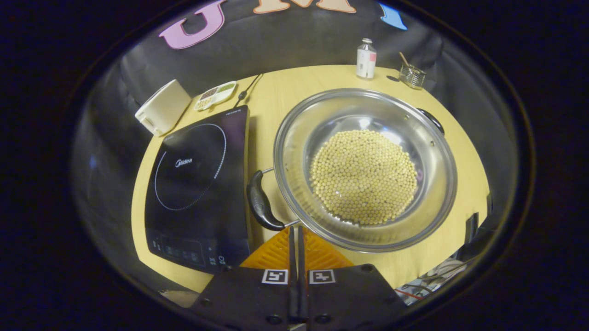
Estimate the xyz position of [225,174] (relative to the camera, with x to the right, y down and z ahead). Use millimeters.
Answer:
(-103, 10, 203)

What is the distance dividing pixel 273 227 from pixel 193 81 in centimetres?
65.7

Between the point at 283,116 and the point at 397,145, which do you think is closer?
the point at 397,145

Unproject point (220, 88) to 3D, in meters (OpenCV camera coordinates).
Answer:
(-0.279, -0.339, 0.423)

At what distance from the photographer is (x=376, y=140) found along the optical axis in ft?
0.799

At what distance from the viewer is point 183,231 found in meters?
0.161

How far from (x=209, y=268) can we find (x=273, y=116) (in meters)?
0.361

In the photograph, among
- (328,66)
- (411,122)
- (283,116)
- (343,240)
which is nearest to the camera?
(343,240)

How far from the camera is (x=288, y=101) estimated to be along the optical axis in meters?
0.346

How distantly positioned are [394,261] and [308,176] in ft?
0.713

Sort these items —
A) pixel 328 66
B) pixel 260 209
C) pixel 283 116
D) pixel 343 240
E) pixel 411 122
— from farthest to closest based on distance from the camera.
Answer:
pixel 328 66, pixel 283 116, pixel 411 122, pixel 260 209, pixel 343 240

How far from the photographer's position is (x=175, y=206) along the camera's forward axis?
0.180 meters

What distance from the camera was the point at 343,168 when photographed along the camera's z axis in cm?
23.0

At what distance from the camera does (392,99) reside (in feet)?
0.656

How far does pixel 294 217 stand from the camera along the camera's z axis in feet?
0.686

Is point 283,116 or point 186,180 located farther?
point 283,116

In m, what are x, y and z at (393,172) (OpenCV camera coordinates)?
(0.167, 0.006, 0.212)

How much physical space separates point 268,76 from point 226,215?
54.8 centimetres

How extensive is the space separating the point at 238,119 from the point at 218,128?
4.3 cm

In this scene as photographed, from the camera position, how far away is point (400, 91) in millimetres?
329

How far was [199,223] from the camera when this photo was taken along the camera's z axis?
0.549ft

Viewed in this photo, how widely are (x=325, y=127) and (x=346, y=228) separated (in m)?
0.188

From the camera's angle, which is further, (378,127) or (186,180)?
(378,127)
